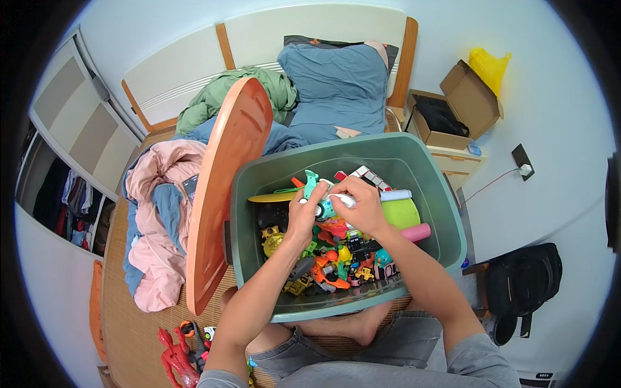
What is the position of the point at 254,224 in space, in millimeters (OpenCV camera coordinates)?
(-169, 58, 511)

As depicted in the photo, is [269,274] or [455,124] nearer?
[269,274]

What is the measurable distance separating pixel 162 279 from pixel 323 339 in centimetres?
63.0

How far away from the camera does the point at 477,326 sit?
206mm

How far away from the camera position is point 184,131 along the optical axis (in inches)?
30.17

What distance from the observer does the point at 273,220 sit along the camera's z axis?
1.627 ft

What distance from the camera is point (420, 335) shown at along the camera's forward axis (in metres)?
0.414

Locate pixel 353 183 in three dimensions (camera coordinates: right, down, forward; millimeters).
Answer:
(60, -33, 341)

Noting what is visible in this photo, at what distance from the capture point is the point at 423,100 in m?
0.751

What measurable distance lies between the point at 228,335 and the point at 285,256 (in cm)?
17.4

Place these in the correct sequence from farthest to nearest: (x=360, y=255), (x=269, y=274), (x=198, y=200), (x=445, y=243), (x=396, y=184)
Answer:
(x=396, y=184), (x=360, y=255), (x=445, y=243), (x=269, y=274), (x=198, y=200)

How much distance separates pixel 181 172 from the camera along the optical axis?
57.6 centimetres

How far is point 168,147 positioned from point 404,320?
92.3cm

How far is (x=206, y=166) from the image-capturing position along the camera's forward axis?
258 mm

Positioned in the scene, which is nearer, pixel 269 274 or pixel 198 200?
pixel 198 200

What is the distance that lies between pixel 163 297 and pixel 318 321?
62.0 cm

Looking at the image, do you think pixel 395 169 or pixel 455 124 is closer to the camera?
pixel 395 169

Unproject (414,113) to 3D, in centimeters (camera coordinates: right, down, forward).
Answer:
(44.7, -41.3, 78.6)

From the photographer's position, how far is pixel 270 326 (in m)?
0.447

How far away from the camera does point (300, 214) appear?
0.341 meters

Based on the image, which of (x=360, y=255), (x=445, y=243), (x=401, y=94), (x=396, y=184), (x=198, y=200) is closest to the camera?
(x=198, y=200)

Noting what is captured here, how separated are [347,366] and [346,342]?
0.254 m

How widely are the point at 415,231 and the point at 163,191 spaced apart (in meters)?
0.789
